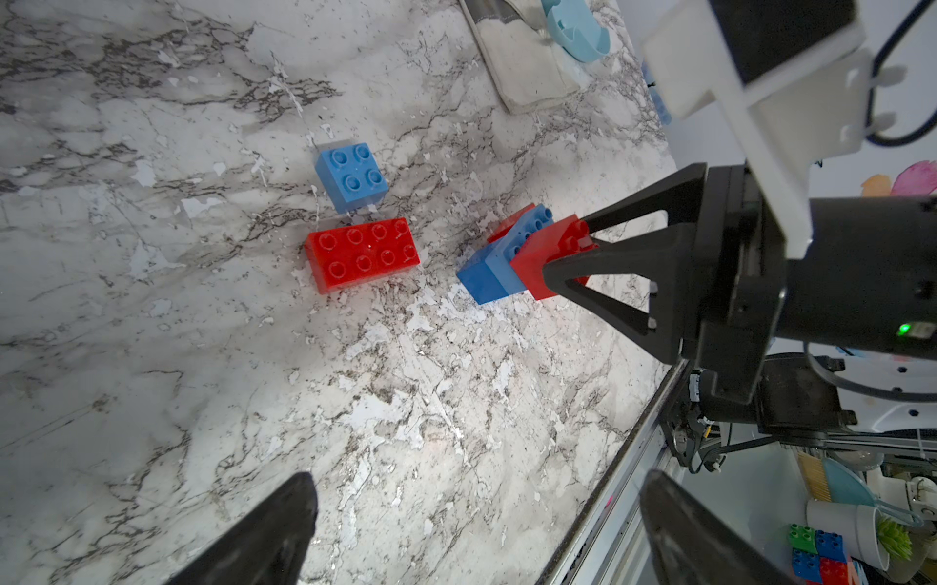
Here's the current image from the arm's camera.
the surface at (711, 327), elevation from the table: 17.1 cm.
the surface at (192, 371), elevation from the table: 0.0 cm.
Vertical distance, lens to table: 21.8 cm.
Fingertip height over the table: 13.3 cm.
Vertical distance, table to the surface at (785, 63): 20.7 cm.
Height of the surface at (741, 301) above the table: 18.2 cm.
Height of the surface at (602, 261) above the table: 13.4 cm.
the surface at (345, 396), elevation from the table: 0.0 cm.
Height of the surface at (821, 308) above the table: 19.6 cm.
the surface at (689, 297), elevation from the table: 16.4 cm.
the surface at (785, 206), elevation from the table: 19.7 cm.
